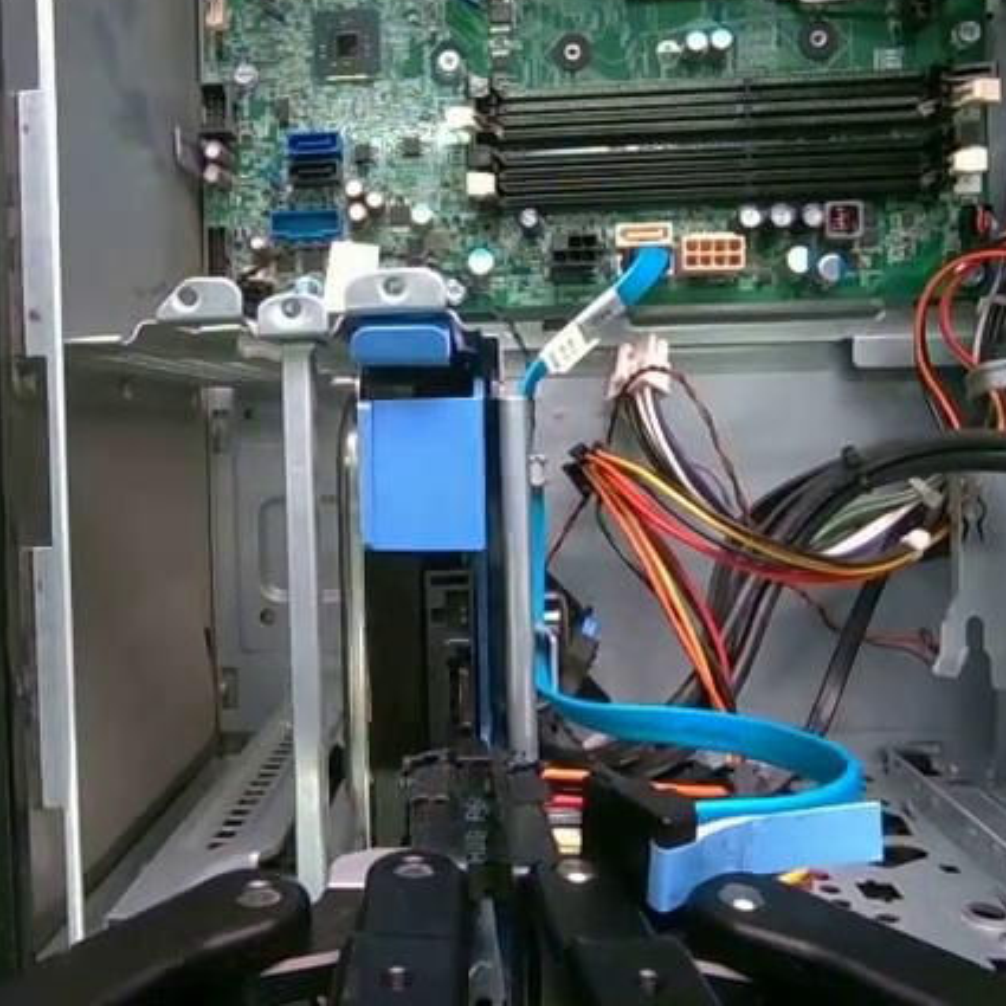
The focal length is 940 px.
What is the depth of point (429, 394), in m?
0.162
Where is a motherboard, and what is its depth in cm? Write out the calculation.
Position in the image: (503, 81)
Opposite edges: (202, 92), (955, 92)
Span in pixels = 955 − 202 = 753 px
Physical span ≈ 22.9 cm
Depth = focal length × physical span / span in pixels = 940 × 22.9 / 753 = 28.6 cm
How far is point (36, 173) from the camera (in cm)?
15.6
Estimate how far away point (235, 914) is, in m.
0.103
